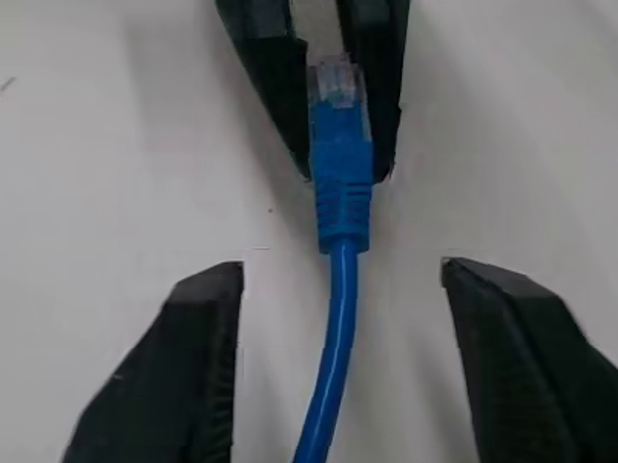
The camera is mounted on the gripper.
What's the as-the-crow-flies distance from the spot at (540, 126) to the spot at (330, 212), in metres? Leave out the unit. 0.113
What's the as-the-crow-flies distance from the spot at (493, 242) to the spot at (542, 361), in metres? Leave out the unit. 0.101
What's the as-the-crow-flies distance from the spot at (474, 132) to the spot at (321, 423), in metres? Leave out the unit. 0.123
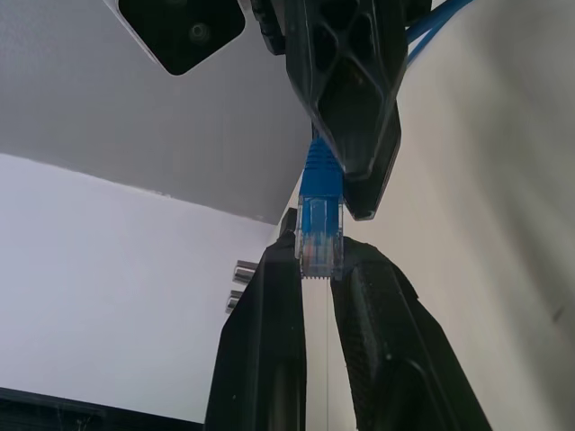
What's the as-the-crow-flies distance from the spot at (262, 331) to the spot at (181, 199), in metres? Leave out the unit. 0.849
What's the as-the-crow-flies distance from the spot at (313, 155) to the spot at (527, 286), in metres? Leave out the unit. 0.119
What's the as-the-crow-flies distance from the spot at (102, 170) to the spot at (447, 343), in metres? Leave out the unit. 0.897
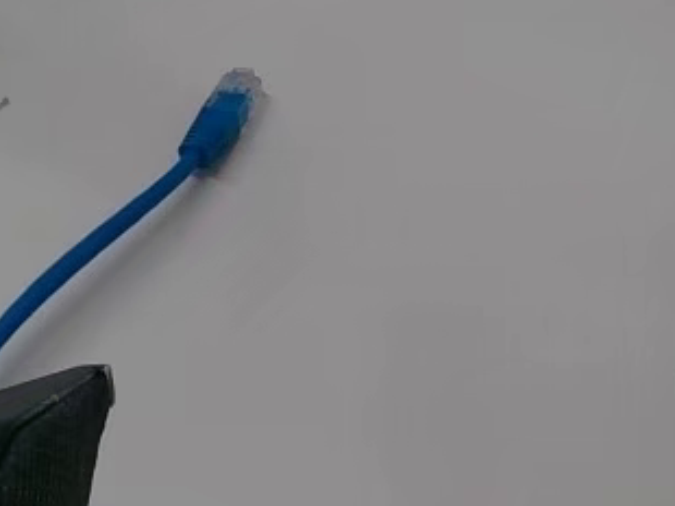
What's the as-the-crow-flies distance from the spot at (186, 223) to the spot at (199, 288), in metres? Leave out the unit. 0.022
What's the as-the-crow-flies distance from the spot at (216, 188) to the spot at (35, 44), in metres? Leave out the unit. 0.088
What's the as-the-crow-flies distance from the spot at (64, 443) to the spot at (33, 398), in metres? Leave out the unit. 0.006
